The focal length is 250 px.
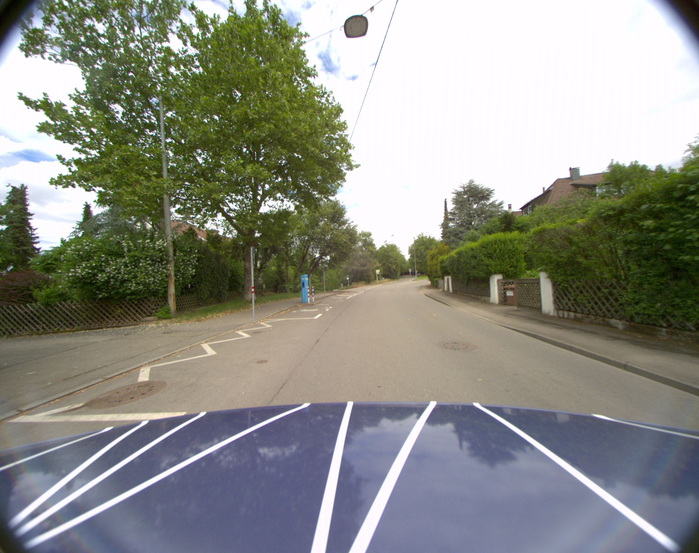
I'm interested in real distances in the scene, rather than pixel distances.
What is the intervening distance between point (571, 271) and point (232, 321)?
39.0 feet

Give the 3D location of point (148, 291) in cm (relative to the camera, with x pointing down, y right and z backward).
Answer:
(45, -738, -897)

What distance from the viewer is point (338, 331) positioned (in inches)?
312

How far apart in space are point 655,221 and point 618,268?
2059 millimetres

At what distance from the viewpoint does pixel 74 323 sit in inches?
350

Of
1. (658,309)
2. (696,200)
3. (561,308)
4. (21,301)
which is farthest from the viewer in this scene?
(21,301)

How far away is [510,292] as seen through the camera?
1103 cm

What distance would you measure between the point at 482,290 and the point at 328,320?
29.6 feet

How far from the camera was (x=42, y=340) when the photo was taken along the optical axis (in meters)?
8.44

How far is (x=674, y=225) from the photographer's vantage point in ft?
14.1

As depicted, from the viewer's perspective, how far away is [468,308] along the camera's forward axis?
11.2m

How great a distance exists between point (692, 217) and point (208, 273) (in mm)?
15686

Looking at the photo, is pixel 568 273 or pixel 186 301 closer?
pixel 568 273

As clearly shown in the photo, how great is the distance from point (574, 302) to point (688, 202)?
3.51 meters

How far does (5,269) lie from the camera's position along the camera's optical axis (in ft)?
62.0

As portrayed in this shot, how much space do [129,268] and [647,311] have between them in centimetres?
1443

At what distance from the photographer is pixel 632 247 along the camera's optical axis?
17.0ft

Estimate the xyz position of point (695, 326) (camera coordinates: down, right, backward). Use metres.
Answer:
(0.86, 6.31, -4.50)

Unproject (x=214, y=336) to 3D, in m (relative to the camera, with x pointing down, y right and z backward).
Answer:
(1.80, -4.35, -7.82)

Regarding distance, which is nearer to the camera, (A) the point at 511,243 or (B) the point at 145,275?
(B) the point at 145,275

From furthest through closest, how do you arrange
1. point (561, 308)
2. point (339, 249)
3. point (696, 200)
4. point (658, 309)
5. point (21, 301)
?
point (339, 249) → point (21, 301) → point (561, 308) → point (658, 309) → point (696, 200)

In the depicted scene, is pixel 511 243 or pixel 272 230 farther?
pixel 272 230

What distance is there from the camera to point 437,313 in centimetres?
1022
